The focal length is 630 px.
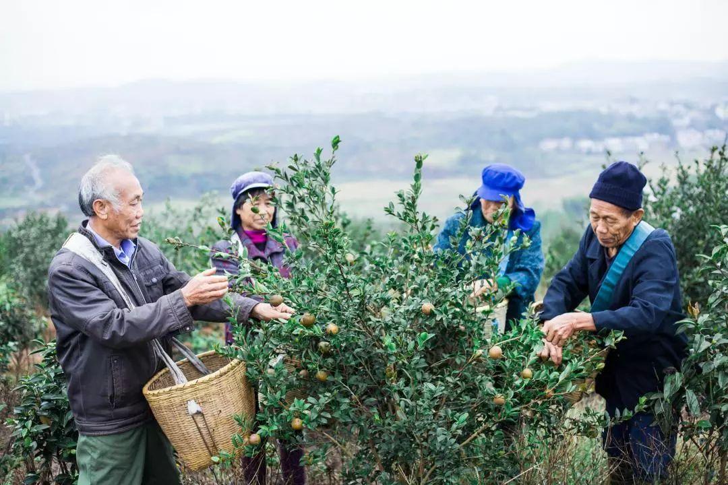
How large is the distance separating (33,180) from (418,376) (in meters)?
11.7

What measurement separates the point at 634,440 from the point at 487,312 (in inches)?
37.8

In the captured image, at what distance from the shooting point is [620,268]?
2547 millimetres

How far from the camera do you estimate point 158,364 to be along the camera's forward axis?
256cm

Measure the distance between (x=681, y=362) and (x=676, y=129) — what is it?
45.5ft

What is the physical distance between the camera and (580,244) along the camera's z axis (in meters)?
2.86

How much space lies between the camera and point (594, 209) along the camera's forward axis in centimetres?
254

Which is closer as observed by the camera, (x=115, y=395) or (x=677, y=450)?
(x=115, y=395)

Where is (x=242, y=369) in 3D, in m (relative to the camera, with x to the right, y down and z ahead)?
(-0.46, 0.48, 2.39)

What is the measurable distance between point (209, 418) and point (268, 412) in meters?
0.21

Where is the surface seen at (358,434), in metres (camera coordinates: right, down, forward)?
(-0.02, 0.73, 2.38)

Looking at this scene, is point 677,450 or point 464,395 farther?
point 677,450

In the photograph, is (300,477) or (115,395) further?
(300,477)

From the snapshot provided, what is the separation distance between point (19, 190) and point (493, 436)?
11.5 meters

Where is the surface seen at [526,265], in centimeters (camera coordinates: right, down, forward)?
(82, 11, 319)

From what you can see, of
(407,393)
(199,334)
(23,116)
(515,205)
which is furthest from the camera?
(23,116)

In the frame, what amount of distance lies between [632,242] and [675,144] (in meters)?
13.6

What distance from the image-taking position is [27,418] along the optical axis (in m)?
2.75

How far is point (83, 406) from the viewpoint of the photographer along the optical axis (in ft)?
7.75

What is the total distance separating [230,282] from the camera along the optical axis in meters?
2.72

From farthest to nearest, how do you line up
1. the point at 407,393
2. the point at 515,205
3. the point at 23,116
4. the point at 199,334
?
the point at 23,116 > the point at 199,334 > the point at 515,205 > the point at 407,393

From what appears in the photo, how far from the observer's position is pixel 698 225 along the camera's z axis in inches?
179

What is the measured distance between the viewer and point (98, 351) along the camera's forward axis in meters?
2.33
